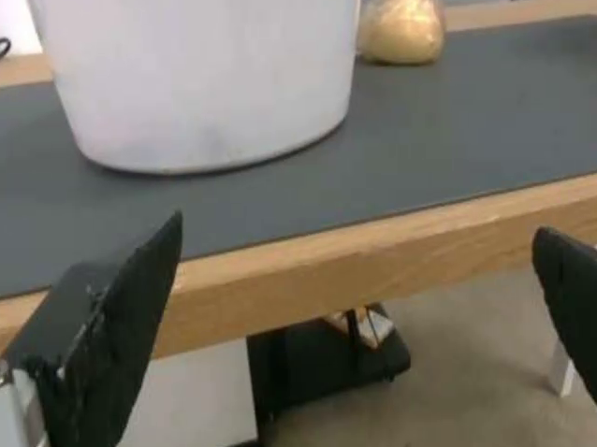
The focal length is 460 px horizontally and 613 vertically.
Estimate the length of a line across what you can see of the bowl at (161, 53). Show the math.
Actual size ~ 18.5 cm
Edges: (51, 63), (356, 37)
Size in pixels = sqrt((356 - 51)**2 + (63 - 37)**2) = 306 px
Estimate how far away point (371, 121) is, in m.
0.346
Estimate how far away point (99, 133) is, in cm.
26.9
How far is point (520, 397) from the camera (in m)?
1.230
